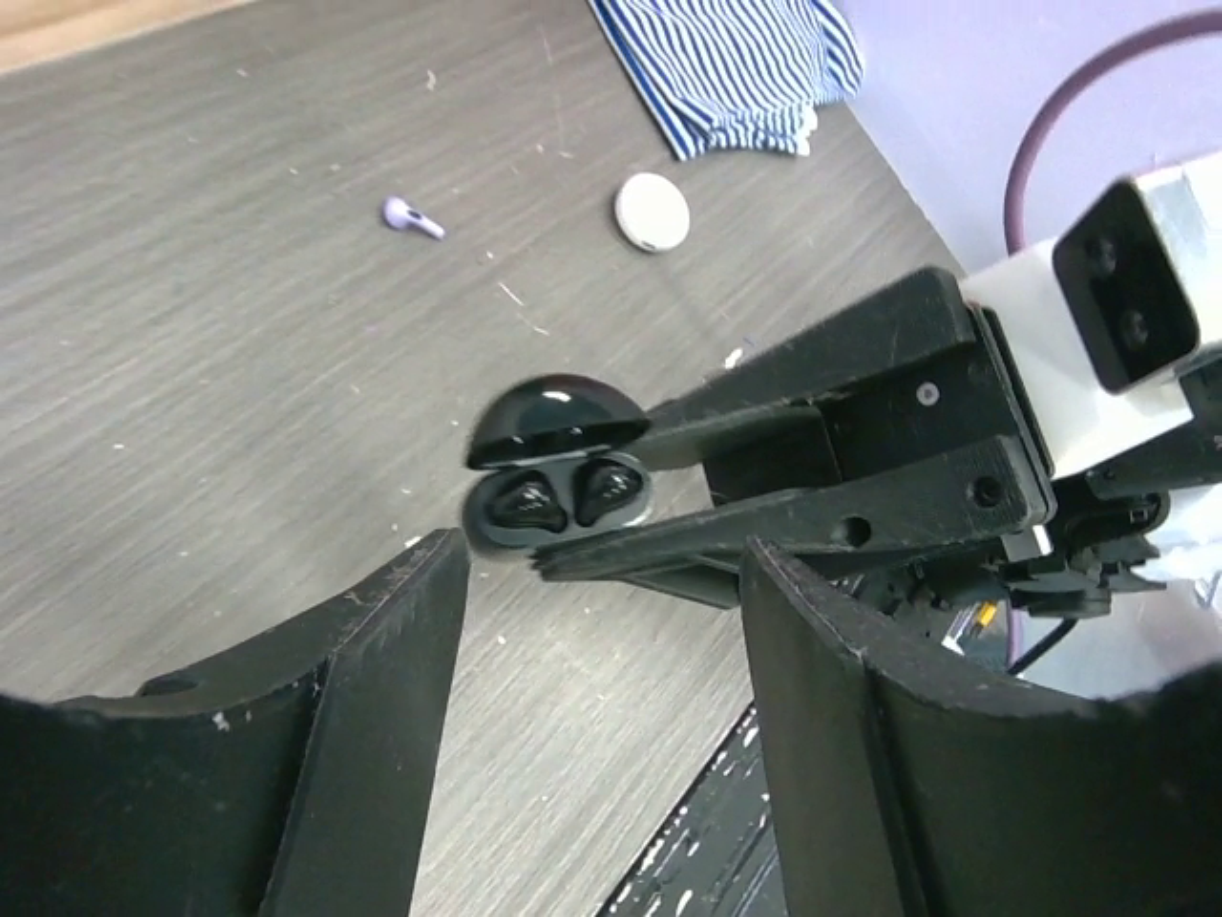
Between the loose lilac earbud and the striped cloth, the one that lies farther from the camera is the striped cloth.
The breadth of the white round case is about 2.1 inches.
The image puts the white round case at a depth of 18.4 inches.
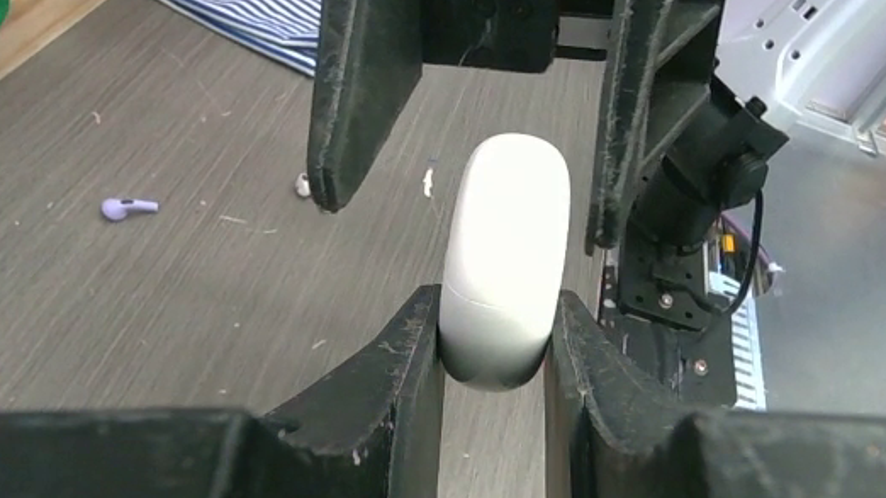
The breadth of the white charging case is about 0.8 inches.
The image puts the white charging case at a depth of 4.3 inches.
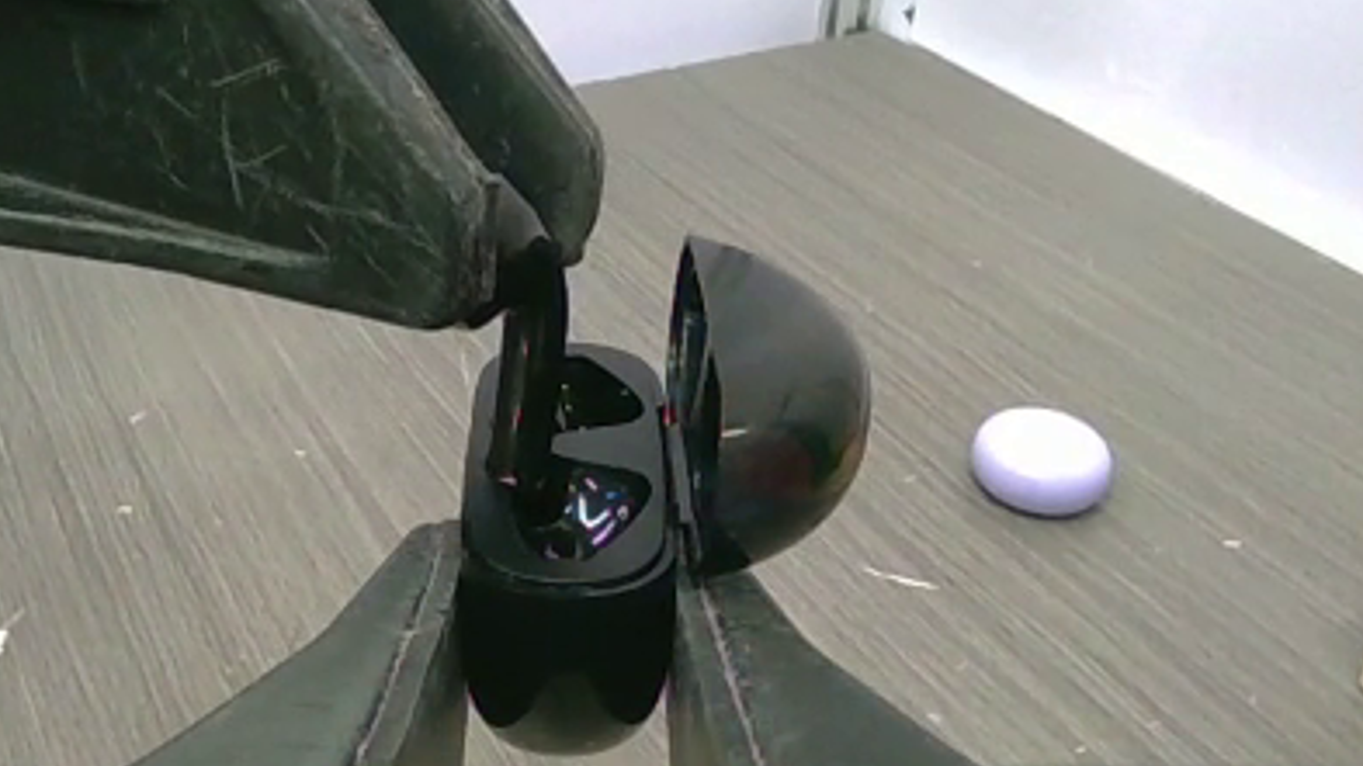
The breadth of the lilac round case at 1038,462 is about 1.9 inches.
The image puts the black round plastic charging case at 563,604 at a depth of 4.7 inches.
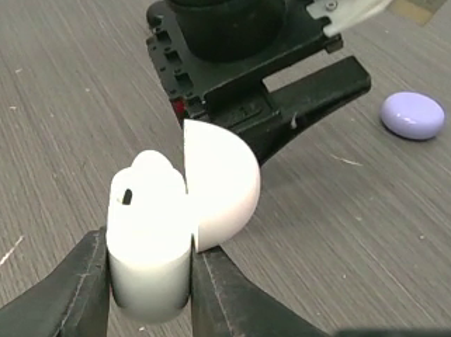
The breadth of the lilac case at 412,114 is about 1.9 inches.
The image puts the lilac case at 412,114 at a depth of 17.2 inches.
